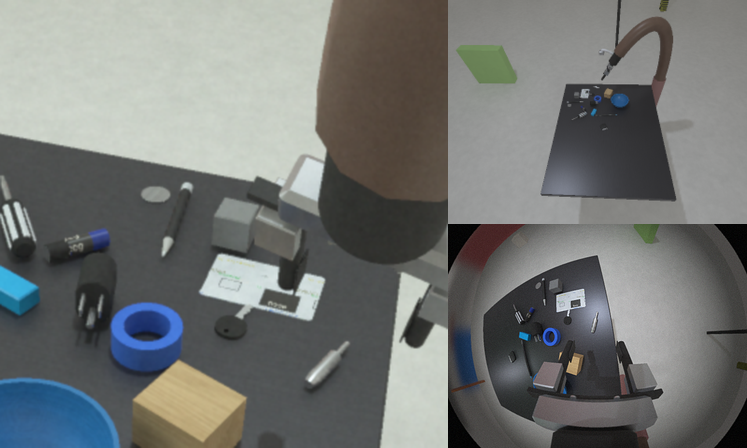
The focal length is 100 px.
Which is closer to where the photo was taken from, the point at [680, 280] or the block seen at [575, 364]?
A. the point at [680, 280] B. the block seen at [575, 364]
B. the block seen at [575, 364]
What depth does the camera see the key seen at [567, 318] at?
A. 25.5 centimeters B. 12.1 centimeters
A. 25.5 centimeters
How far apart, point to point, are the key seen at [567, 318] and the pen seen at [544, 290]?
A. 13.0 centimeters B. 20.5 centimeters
A. 13.0 centimeters
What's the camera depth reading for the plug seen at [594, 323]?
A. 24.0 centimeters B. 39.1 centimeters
A. 24.0 centimeters
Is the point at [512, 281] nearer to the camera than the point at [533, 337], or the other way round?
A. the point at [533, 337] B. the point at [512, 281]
A. the point at [533, 337]
